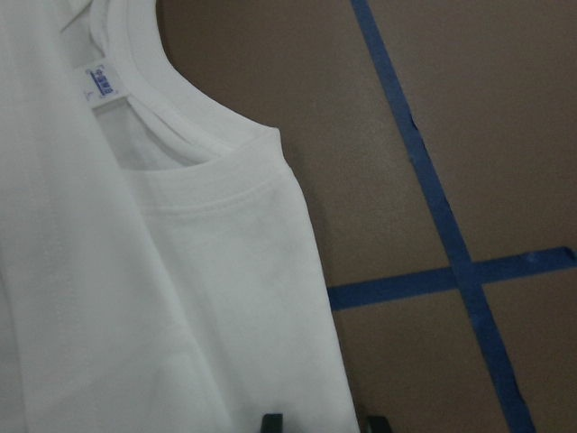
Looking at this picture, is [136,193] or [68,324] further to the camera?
[136,193]

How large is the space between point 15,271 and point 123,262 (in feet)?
0.14

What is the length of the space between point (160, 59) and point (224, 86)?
40mm

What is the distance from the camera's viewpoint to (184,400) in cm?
15.3

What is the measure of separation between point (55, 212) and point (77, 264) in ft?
0.09

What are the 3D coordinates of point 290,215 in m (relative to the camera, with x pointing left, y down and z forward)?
(-0.001, 0.000, 0.184)

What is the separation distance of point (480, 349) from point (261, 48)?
18.8 centimetres

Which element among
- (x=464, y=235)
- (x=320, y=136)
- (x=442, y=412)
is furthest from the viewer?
(x=320, y=136)

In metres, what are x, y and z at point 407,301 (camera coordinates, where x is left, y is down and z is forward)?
(-0.048, 0.036, 0.172)

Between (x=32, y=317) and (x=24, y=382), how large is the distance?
24 millimetres

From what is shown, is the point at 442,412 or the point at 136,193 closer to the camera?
the point at 442,412

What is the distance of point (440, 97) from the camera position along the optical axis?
0.728ft

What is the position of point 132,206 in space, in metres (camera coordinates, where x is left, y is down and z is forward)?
(0.070, -0.004, 0.186)

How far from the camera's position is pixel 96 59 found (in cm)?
22.7

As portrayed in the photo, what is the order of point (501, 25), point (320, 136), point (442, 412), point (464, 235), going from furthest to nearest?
point (501, 25) > point (320, 136) > point (464, 235) > point (442, 412)

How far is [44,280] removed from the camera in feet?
0.56

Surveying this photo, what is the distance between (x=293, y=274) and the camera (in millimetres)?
174

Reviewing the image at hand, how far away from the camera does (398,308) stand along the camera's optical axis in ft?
0.56

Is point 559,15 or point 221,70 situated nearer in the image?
point 221,70

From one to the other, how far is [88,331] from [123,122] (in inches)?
4.05

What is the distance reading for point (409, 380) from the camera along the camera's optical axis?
15.9 cm

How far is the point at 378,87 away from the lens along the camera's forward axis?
0.23 m

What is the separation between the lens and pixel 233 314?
168mm
